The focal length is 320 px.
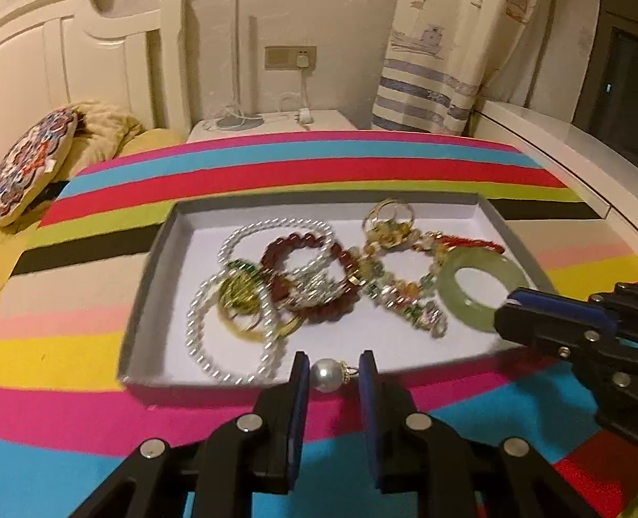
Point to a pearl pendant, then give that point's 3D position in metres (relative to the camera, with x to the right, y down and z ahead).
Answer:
(326,376), at (0.003, 0.045, 0.117)

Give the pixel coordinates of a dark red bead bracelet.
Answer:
[348,297]

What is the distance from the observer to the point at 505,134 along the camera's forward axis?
0.575 m

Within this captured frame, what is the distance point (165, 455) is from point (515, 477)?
86mm

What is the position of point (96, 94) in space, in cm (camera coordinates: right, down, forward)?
(-76.2, -57.6, 79.2)

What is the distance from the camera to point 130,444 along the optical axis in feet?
0.444

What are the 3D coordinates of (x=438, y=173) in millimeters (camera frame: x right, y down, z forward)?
(157, -116, 396)

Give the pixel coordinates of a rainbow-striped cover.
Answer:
(332,496)

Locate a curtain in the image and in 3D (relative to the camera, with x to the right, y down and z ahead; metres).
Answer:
(450, 35), at (0.338, -0.612, 0.656)

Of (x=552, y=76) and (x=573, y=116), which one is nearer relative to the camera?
(x=552, y=76)

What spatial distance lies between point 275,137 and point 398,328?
0.359 meters

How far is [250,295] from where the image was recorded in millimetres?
203

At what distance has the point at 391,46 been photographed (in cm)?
76.4

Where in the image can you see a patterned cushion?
(31, 170)

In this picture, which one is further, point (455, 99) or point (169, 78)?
point (169, 78)

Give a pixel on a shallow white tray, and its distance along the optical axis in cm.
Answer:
(148,285), 19.2 cm

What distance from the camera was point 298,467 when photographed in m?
0.072

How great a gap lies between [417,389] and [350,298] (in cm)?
7.4

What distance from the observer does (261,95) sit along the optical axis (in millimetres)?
1009

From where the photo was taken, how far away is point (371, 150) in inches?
17.06

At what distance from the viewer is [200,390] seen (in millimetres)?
139

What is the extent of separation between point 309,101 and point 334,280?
1.024 metres

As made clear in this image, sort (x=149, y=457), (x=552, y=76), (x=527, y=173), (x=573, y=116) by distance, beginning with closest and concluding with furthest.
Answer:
(x=149, y=457) < (x=527, y=173) < (x=552, y=76) < (x=573, y=116)
